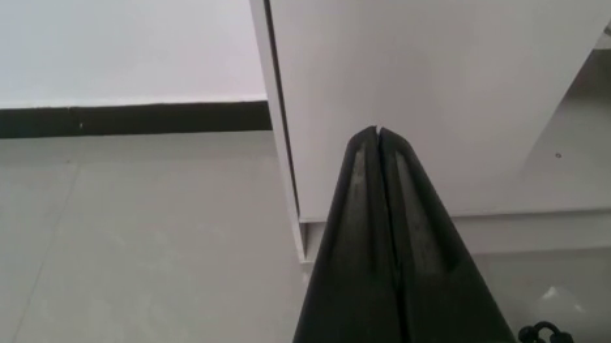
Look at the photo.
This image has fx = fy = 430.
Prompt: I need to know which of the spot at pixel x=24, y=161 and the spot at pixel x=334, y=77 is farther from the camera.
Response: the spot at pixel x=24, y=161

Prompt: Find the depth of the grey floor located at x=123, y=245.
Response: around 69.9 centimeters

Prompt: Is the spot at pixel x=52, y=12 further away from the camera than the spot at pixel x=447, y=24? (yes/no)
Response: yes

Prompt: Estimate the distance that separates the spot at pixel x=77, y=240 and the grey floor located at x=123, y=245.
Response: around 7.7 centimeters

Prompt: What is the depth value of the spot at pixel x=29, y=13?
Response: around 62.8 centimeters

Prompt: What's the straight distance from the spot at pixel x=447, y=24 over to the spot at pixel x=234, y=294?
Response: around 49.9 centimeters

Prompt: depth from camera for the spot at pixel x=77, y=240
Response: around 71.0 centimeters

